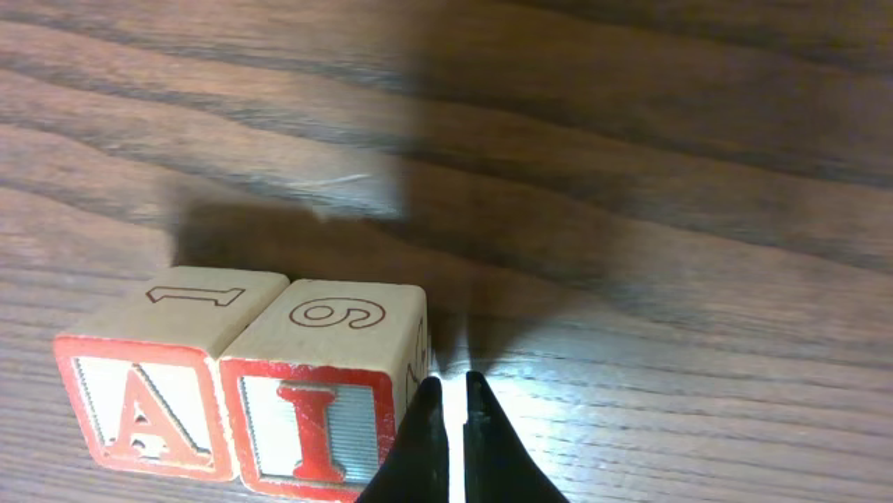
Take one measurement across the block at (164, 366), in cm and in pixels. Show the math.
Real size ≈ 4.2 cm
Edges: (151, 473), (177, 267)
Size in the image = √((177 − 151)² + (473 − 267)²) = 208 px
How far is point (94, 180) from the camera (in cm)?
9.8
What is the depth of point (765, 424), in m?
0.098
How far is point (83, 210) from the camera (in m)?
0.101
